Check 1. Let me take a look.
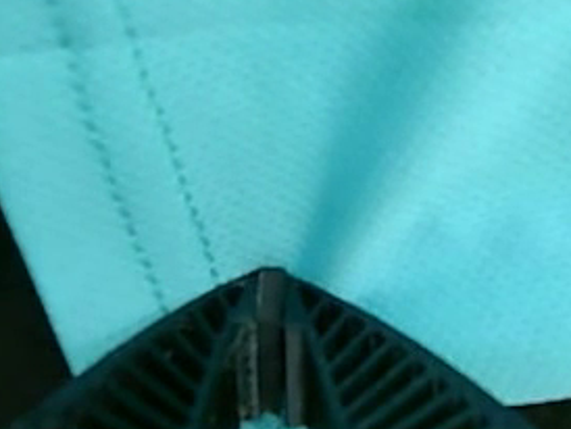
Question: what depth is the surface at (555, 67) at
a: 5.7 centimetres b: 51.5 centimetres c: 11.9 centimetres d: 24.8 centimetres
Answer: c: 11.9 centimetres

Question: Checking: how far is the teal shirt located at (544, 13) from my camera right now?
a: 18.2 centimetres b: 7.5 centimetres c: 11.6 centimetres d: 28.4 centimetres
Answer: c: 11.6 centimetres

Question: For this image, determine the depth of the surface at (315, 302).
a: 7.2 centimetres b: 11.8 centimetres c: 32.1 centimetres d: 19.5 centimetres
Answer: b: 11.8 centimetres

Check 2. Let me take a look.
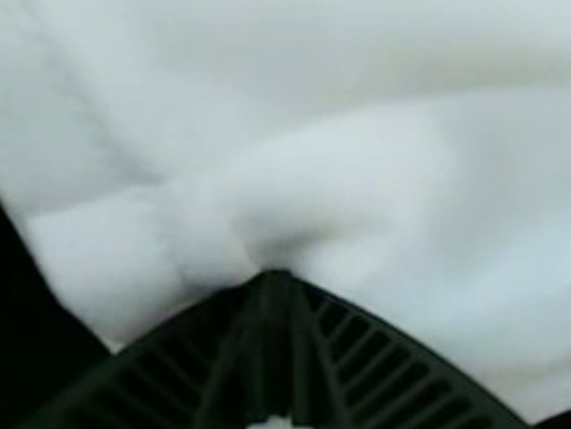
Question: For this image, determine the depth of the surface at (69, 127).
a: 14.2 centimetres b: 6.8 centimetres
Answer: a: 14.2 centimetres

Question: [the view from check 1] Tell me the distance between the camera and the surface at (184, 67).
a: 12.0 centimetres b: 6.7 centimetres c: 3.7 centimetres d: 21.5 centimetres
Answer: a: 12.0 centimetres

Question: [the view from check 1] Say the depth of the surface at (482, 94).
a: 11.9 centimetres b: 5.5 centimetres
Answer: a: 11.9 centimetres

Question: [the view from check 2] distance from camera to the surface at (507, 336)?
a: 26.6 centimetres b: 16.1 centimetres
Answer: b: 16.1 centimetres

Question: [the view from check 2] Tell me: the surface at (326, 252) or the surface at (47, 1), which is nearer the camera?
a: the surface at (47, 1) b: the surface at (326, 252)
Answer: a: the surface at (47, 1)

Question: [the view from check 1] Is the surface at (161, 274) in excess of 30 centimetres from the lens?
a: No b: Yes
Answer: a: No

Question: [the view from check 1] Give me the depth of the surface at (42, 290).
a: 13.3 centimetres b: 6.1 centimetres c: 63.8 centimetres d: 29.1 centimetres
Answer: a: 13.3 centimetres

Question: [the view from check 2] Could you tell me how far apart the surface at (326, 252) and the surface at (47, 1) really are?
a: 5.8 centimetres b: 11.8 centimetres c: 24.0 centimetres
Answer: a: 5.8 centimetres

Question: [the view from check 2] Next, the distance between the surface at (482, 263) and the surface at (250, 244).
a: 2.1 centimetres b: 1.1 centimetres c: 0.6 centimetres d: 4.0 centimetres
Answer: d: 4.0 centimetres

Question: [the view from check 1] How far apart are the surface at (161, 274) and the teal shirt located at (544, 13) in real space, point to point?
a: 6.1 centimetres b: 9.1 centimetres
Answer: a: 6.1 centimetres

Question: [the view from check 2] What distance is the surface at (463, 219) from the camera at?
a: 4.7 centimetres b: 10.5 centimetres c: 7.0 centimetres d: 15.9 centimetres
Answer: d: 15.9 centimetres

